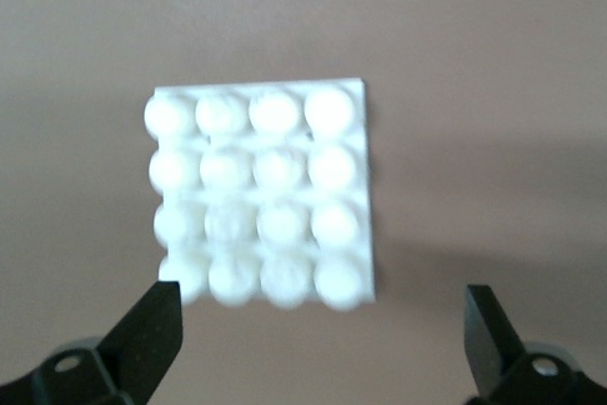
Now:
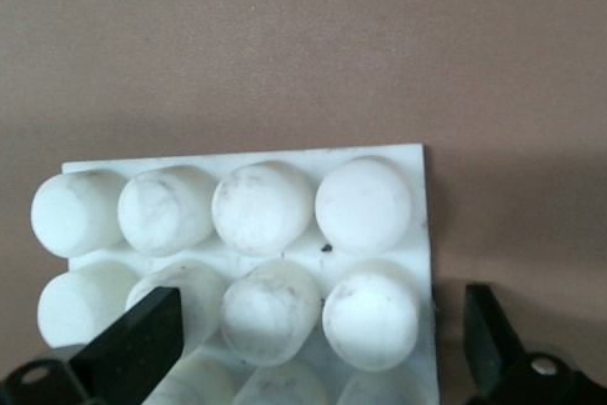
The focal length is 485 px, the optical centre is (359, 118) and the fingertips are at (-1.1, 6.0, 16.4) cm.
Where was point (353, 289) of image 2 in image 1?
[324, 153]
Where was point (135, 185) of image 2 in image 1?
[206, 98]
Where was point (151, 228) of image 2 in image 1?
[215, 122]
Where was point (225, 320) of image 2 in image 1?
[256, 170]
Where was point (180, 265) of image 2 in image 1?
[231, 145]
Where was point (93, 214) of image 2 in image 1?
[181, 116]
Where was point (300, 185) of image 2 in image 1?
[296, 99]
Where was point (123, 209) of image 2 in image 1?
[199, 112]
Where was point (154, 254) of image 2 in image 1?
[217, 136]
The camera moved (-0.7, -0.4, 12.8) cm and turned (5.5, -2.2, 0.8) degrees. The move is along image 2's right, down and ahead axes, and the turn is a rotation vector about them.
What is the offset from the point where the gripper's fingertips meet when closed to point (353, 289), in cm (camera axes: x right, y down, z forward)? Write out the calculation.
In image 1: (324, 153)
Lens distortion: small
Without the rotation = (324, 153) rotated by (-5.5, 2.2, -0.8) degrees = (343, 201)
Shift in y = 201 − 289 = -88 px
Pixels from centre = 201 − 118 = 83 px
Depth = (focal length × move down − pixels from centre × move ahead) / shift = (485 × (-0.4) − 83 × 12.8) / (-88) = (-194 − 1062.4) / (-88) = -1256.4 / (-88) = 14.3 cm
Right of the camera = (x − centre x) × depth / focal length = (353 − 359) × 14.3 / 485 = -0.2 cm
Down from the camera = (y − centre y) × depth / focal length = (289 − 118) × 14.3 / 485 = 5.0 cm
Offset = (right, down, depth) − fingertips = (-0.2, 5.0, 14.3) − (-1.1, 6.0, 16.4) = (0.9, -1.0, -2.1) cm
Between the fingers? maybe
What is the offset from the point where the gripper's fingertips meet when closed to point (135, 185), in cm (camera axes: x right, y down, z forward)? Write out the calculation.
In image 1: (206, 98)
Lens distortion: small
Without the rotation = (206, 98) rotated by (-5.5, 2.2, -0.8) degrees = (226, 147)
Shift in x = 226 − 135 = 91 px
Pixels from centre = 226 − 359 = -133 px
Depth = (focal length × move right − pixels from centre × move ahead) / shift = (485 × (-0.7) − (-133) × 12.8) / 91 = (-339.5 − (-1702.4)) / 91 = 1362.9 / 91 = 15.0 cm
Right of the camera = (x − centre x) × depth / focal length = (135 − 359) × 15.0 / 485 = -6.9 cm
Down from the camera = (y − centre y) × depth / focal length = (185 − 118) × 15.0 / 485 = 2.1 cm
Offset = (right, down, depth) − fingertips = (-6.9, 2.1, 15.0) − (-1.1, 6.0, 16.4) = (-5.8, -3.9, -1.4) cm
Between the fingers? no
